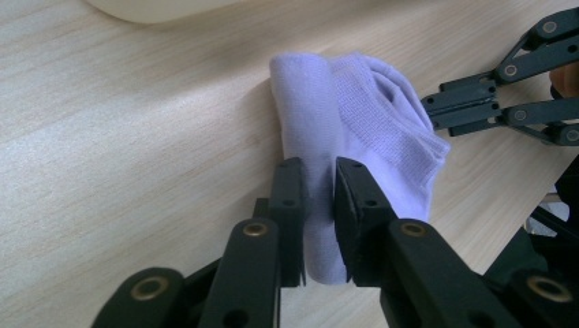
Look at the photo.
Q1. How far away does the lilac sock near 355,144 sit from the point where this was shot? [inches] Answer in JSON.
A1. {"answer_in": 4.8}

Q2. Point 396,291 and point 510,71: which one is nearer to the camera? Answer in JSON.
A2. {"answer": "point 396,291"}

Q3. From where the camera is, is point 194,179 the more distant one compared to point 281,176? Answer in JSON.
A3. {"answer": true}

